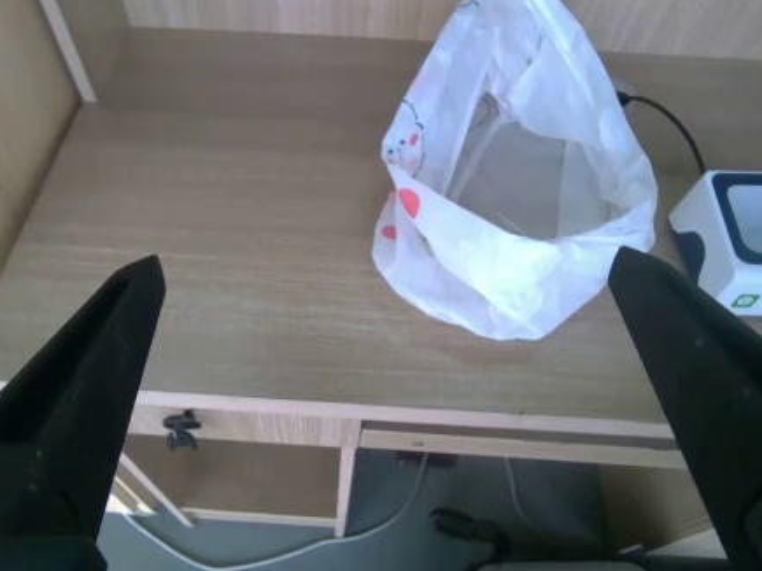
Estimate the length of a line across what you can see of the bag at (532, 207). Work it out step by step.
Physical size ≈ 23.2 cm
Edges: (418, 76), (601, 286)
Size in pixels = sqrt((601 - 418)^2 + (286 - 76)^2) = 279 px
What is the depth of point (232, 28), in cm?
68.7
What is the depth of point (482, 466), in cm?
110.9
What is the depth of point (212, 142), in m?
0.586
